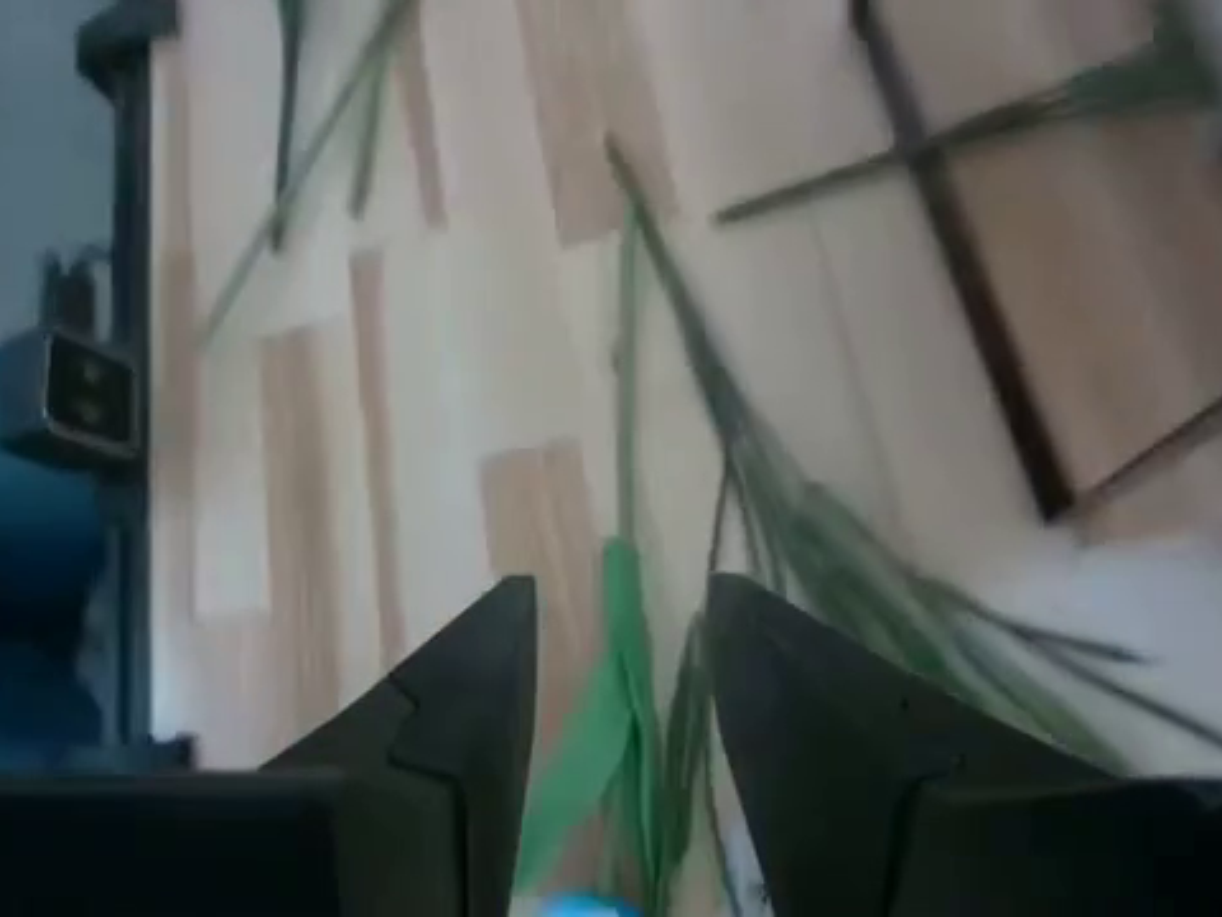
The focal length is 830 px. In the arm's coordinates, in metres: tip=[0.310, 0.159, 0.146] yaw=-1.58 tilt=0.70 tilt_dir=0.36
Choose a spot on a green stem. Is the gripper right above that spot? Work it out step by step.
Green stem: at (617, 668)
Going straight down, the gripper lands at: (725, 663)
Gap right in the image ≈ -0.034 m
Gap up in the image ≈ -0.001 m
Image right, in the arm's axes = (cos(yaw), sin(yaw)) = (cos(-1.58), sin(-1.58)) = (-0.009, -1.000)
Image up, in the arm's axes = (-sin(yaw), cos(yaw)) = (1.000, -0.009)
Move = gap right × image right + gap up × image up = -0.034 × (-0.009, -1.000) + (-0.001) × (1.000, -0.009) = (-0.001, 0.034) m
New position = tip + move = (0.310, 0.159) + (-0.001, 0.034) = (0.309, 0.193) m
Length of the move = √((-0.001)² + 0.034²) = 0.034 m
Lined up (within 0.02 m)? 0.034 ≥ 0.02, so no
